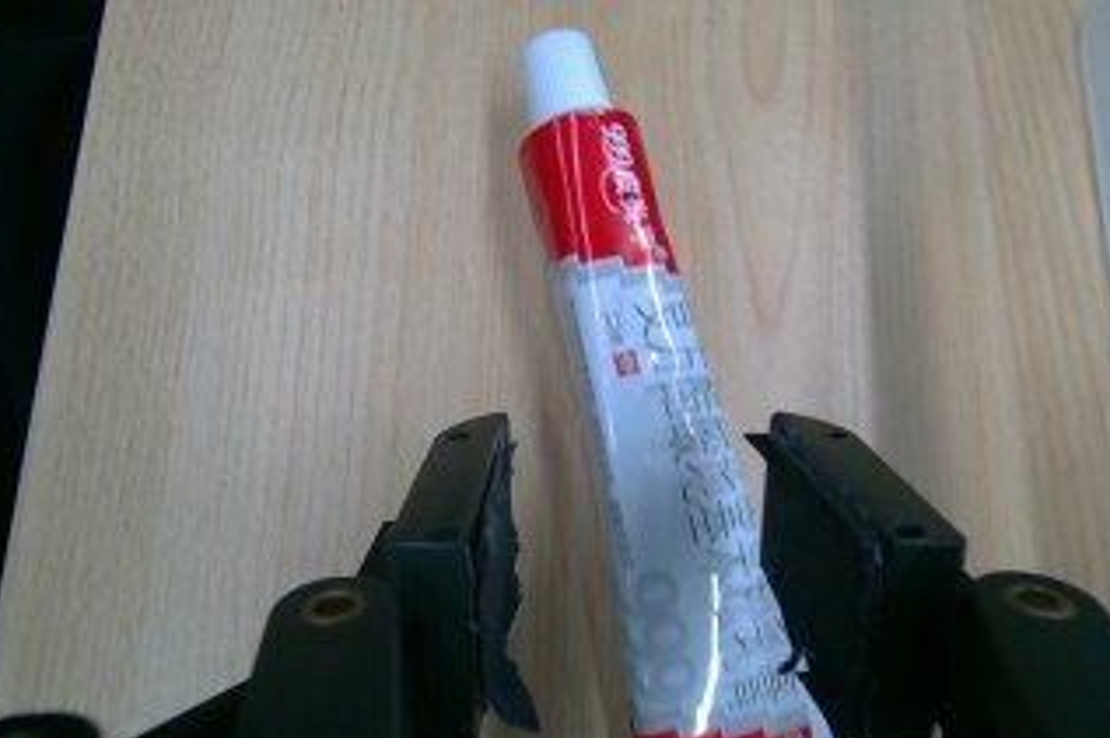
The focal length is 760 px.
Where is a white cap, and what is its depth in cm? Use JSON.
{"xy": [565, 85], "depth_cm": 12.9}
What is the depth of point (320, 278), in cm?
13.5
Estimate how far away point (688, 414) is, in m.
0.118
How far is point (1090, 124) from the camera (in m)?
0.162
